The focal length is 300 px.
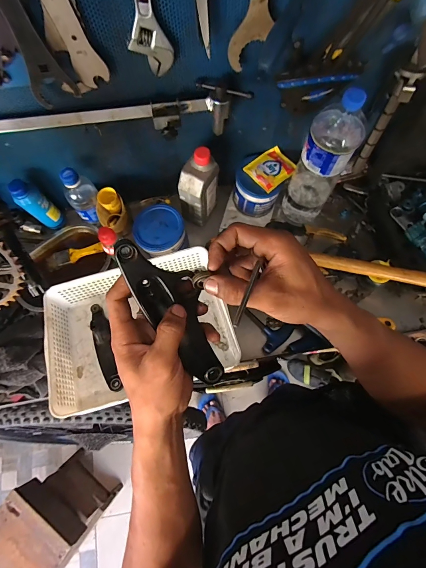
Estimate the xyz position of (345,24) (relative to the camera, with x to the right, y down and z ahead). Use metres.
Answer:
(0.169, -0.333, 0.383)

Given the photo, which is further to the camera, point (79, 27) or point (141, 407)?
point (79, 27)

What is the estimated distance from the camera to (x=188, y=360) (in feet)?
1.02

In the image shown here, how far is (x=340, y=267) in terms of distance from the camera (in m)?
0.61

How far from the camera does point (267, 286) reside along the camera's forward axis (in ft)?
0.87

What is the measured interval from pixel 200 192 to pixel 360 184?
0.42 metres

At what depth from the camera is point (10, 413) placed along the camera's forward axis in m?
0.71

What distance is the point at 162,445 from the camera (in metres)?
0.29

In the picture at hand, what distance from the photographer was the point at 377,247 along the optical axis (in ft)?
2.21

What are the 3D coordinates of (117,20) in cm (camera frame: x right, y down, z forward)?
(-12.5, -34.4, 39.1)

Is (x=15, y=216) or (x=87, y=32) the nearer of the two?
(x=87, y=32)

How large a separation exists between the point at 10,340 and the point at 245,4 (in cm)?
65.1

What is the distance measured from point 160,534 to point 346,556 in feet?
0.63

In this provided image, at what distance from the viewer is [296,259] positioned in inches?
10.41

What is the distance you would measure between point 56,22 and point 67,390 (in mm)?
552

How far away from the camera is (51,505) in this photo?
96.8 centimetres

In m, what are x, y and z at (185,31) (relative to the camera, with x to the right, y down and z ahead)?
(-0.039, -0.352, 0.417)

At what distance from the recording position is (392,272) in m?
0.59

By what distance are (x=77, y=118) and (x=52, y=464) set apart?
4.733ft

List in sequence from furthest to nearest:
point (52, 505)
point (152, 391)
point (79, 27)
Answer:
1. point (52, 505)
2. point (79, 27)
3. point (152, 391)

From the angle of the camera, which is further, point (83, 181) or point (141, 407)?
point (83, 181)

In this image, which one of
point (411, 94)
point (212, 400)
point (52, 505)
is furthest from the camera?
point (212, 400)

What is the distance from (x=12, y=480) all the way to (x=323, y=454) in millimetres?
1512
